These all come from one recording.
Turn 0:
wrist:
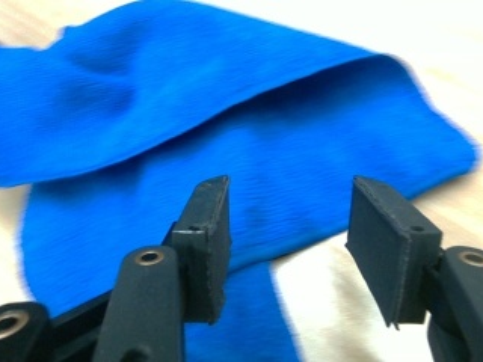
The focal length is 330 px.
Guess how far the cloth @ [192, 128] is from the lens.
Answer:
~16.1cm
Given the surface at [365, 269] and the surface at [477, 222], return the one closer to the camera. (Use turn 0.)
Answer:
the surface at [365, 269]
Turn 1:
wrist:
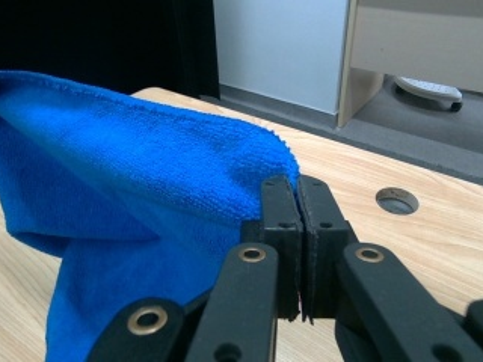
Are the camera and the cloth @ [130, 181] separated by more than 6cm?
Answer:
yes
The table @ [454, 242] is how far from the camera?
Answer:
~33.0cm
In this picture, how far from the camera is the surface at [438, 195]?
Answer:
~38.7cm
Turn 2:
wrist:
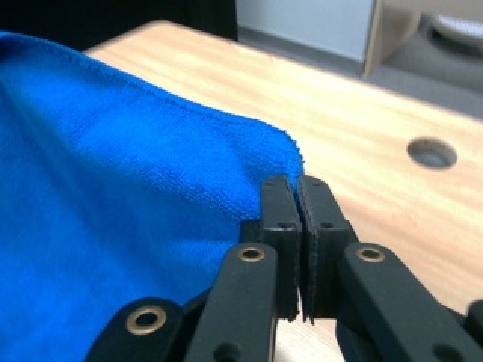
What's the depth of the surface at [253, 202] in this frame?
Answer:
~11.5cm
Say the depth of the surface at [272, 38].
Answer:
~179.5cm
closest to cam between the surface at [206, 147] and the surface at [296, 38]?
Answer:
the surface at [206, 147]
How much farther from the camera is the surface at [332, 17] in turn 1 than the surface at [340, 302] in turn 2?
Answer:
130.0cm
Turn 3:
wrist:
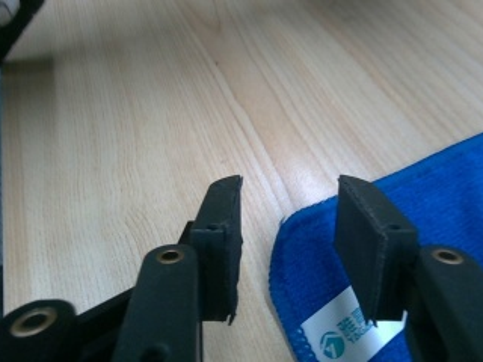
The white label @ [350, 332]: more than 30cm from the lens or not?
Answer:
no
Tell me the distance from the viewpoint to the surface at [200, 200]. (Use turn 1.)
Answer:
~11.7cm
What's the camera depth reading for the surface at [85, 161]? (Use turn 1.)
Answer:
~16.7cm
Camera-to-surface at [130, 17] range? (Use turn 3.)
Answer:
~21.3cm
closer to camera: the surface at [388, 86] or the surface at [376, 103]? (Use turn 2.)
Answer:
the surface at [376, 103]
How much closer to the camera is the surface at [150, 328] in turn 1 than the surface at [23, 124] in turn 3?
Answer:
12.4cm
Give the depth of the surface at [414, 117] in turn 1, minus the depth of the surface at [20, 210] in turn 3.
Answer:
150.4cm
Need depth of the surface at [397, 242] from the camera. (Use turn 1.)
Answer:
~33.7cm
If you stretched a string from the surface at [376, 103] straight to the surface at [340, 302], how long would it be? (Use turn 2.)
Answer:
~37.8cm
